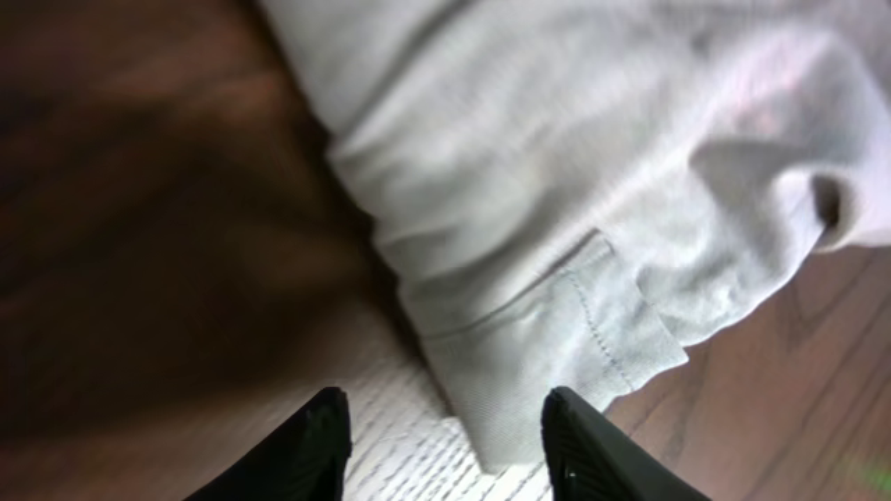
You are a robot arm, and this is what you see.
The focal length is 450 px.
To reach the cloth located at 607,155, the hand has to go right.
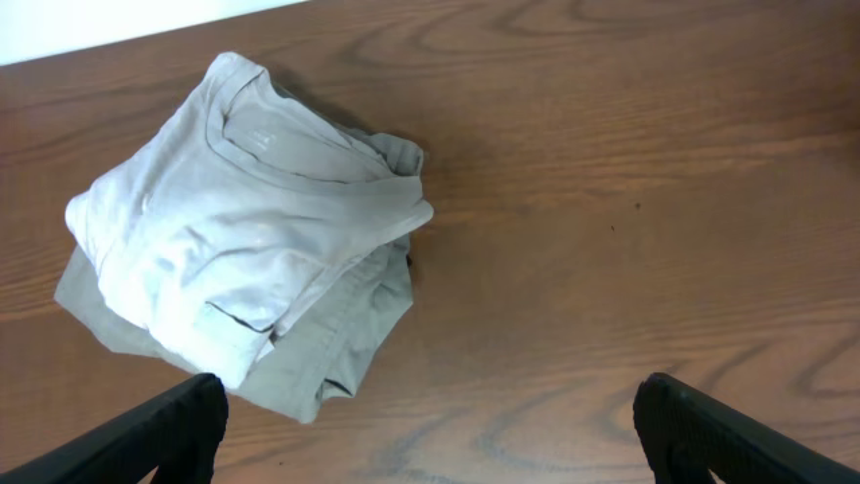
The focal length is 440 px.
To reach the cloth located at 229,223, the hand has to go left.
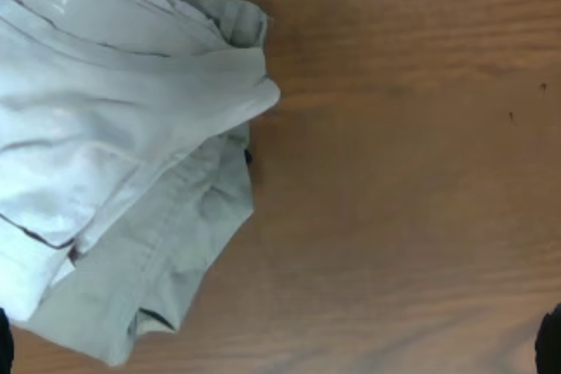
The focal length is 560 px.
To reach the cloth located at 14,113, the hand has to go left.
